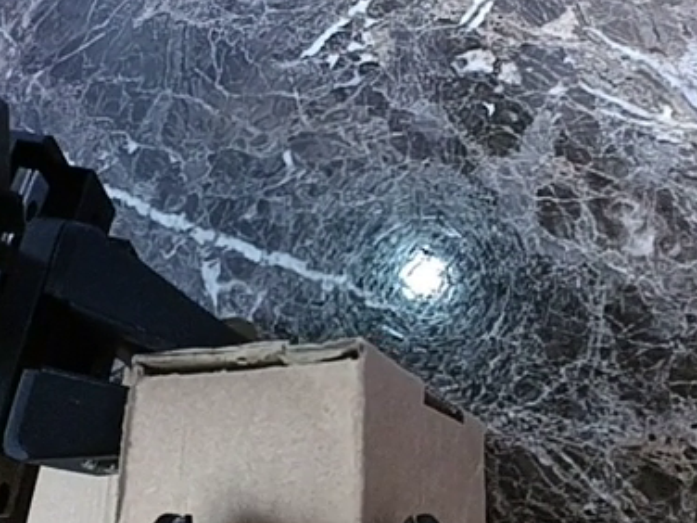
Input: point <375, 36> vs point <584, 10>, which is further away
Return JSON.
Output: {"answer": "point <375, 36>"}
Input: Okay, point <325, 362> versus point <506, 91>: which one's closer to the camera? Return JSON.
Output: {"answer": "point <325, 362>"}
Input: How far is point <282, 127> from me, looking through this camera (cm)? Return JSON.
Output: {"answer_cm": 25.6}
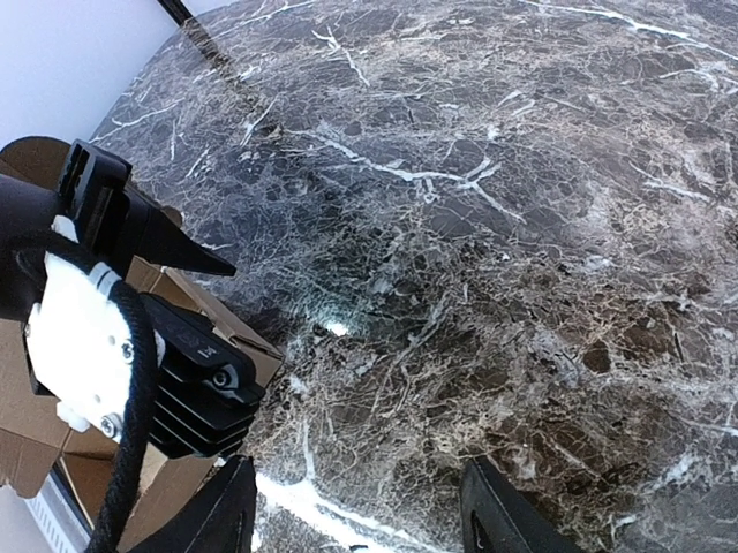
Input: point <35, 95> vs point <487, 537>, which is further away
Return JSON.
Output: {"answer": "point <35, 95>"}
Input: Okay, point <349, 245> versus point <69, 342>: which one's closer to the camera? Return JSON.
Output: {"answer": "point <69, 342>"}
Input: How far is point <309, 365> from me, looking through this camera (cm)? Return JSON.
Output: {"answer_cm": 24.0}
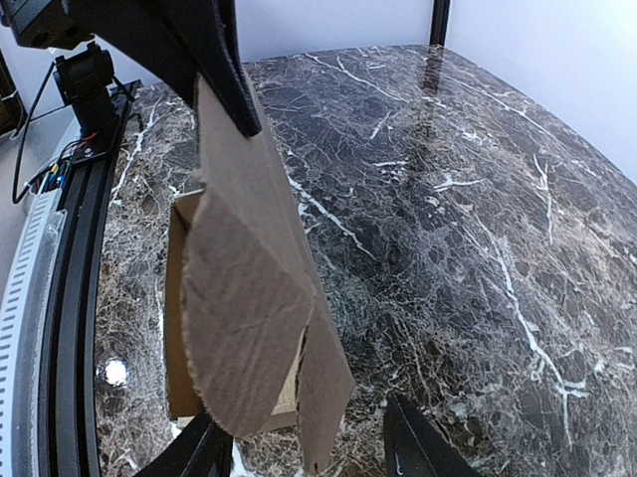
Input: point <558, 275> vs point <177, 354>, which is further away
Return JSON.
Output: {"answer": "point <558, 275>"}
Input: Okay, point <472, 141> versus point <246, 377>: which one's closer to the camera? Return JSON.
Output: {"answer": "point <246, 377>"}
Input: How far is point <362, 210> from me, looking through this camera (cm)? Return JSON.
Output: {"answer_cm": 31.8}
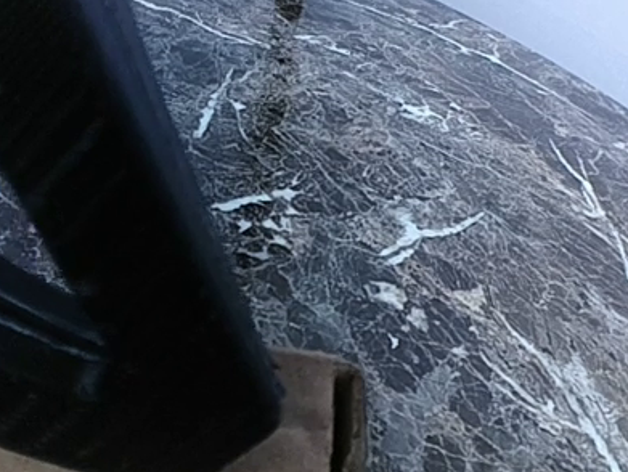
Input: point <384, 179> vs point <590, 28>, which is further away
Return JSON.
Output: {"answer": "point <590, 28>"}
Input: Okay, point <490, 16> versus point <217, 297>: which one's closer to the camera? Return JSON.
Output: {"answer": "point <217, 297>"}
Input: How far is point <338, 283> from me, looking through this camera (cm)? Return JSON.
Output: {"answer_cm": 20.7}
